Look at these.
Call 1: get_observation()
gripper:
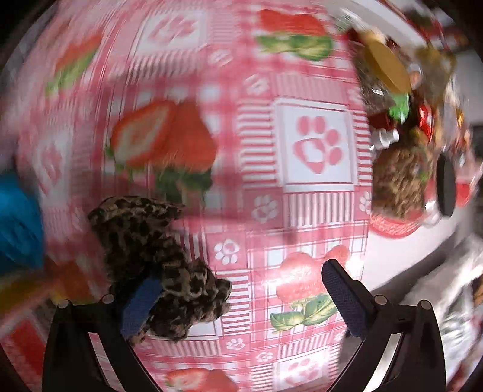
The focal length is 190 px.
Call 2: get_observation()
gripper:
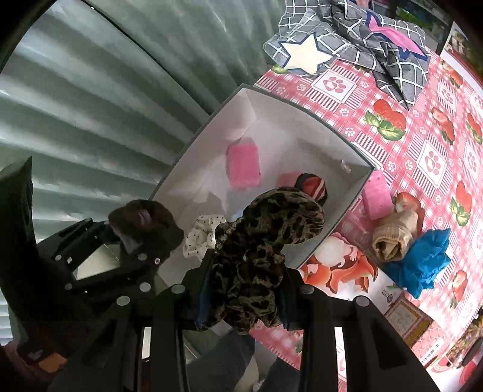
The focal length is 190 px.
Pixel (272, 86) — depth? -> Approx. 30.0 centimeters.
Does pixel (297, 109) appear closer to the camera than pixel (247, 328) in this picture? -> No.
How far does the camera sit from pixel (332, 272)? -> Approx. 18.9 centimeters.
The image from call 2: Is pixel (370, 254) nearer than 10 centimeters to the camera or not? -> No.
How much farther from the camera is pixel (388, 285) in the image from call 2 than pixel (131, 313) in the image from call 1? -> 10.6 centimeters.
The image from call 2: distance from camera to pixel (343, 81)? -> Approx. 25.9 centimeters.
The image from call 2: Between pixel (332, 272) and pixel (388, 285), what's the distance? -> Approx. 8.6 centimeters.
